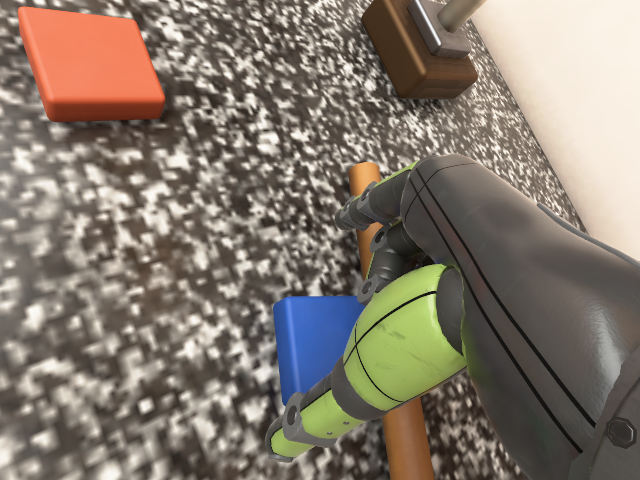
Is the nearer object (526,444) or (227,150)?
(526,444)

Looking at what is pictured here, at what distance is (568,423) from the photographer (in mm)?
63

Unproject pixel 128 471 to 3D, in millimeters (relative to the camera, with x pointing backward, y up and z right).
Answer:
(-151, -90, -74)

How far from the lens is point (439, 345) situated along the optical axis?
94 mm

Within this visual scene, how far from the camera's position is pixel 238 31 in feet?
0.885

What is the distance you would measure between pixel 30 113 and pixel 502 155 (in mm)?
400

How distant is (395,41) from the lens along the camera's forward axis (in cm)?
33.1

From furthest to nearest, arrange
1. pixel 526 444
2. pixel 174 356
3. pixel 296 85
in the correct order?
pixel 296 85
pixel 174 356
pixel 526 444

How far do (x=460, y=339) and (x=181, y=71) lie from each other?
220 millimetres

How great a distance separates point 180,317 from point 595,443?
162mm

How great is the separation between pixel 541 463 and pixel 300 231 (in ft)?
0.591

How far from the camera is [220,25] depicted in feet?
0.862

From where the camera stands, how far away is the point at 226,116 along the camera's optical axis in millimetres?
238

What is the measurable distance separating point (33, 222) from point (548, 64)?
0.510 meters

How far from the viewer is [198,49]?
24.5cm

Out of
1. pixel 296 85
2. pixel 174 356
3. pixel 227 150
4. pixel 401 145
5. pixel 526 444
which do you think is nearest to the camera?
pixel 526 444

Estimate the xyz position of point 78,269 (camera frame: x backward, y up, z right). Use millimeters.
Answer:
(-167, -13, -103)

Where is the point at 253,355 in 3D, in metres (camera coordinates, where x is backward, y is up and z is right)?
(-0.193, -0.057, -0.033)

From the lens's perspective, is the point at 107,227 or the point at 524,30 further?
the point at 524,30

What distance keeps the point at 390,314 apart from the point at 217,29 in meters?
0.241

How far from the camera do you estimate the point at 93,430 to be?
0.150 meters

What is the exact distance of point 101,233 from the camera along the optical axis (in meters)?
0.177

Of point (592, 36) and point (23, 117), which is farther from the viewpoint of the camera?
point (592, 36)
